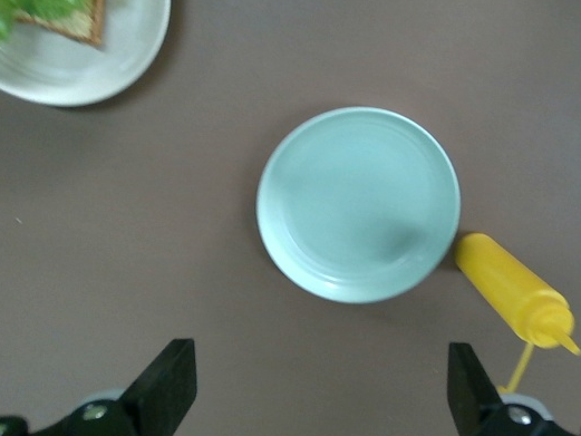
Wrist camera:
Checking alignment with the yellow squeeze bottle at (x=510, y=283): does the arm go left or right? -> right
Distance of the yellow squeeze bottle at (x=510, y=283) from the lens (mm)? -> 370 mm
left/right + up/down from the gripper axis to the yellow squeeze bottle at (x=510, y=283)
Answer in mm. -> 147 mm right, 40 mm down
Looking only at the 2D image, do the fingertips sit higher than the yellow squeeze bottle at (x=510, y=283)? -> no
